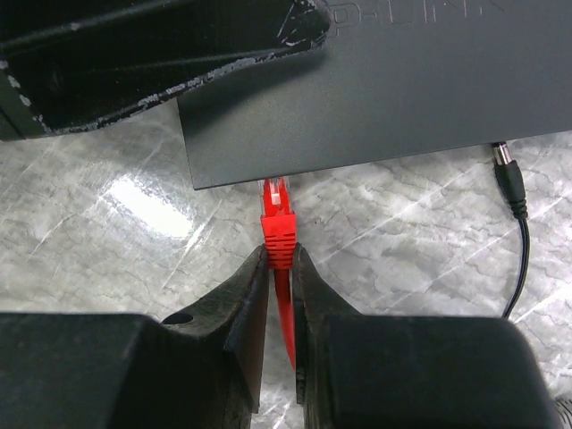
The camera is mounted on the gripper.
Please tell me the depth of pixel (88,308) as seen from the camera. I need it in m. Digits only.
0.150
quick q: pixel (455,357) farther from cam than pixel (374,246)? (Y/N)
N
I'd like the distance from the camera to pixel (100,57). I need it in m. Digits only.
0.083
